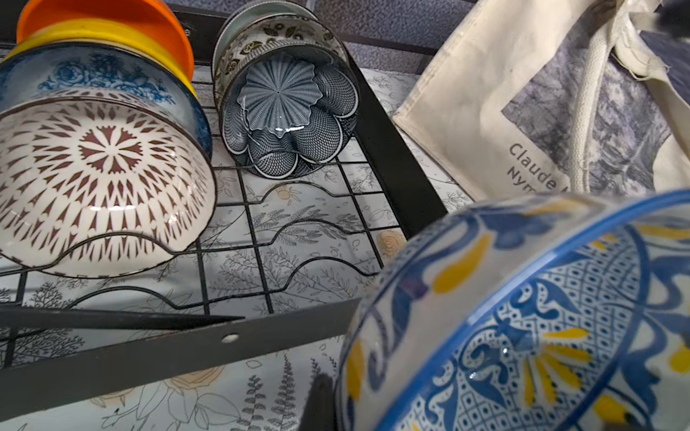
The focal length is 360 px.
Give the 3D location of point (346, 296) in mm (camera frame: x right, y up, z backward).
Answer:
(1, -55, -279)

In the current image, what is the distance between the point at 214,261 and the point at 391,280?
0.679ft

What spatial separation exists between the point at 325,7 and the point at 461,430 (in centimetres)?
46.4

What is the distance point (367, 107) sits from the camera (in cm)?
33.7

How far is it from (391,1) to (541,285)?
0.46 metres

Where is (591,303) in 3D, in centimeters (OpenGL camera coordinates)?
(7.8, -2.5, -12.0)

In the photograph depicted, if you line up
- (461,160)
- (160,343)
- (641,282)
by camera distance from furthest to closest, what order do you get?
(461,160)
(160,343)
(641,282)

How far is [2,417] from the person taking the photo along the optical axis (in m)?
0.16

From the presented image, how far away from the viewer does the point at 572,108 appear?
0.33 metres

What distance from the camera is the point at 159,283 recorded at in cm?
23.8

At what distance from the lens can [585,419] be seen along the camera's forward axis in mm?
125

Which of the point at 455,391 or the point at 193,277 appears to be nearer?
the point at 455,391

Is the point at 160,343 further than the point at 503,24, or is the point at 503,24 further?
the point at 503,24

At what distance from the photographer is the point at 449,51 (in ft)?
1.22

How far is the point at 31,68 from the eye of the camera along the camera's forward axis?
160 millimetres

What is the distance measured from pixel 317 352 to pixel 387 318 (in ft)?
0.63

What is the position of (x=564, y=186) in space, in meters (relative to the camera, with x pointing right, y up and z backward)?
(0.198, 0.026, -0.333)

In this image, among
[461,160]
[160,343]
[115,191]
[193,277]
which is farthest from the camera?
[461,160]

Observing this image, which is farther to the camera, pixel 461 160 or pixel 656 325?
pixel 461 160

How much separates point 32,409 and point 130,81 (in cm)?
14.5

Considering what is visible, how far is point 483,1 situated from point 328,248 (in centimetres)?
25.7

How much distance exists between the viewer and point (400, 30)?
51.8cm

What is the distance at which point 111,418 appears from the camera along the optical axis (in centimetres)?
19.6
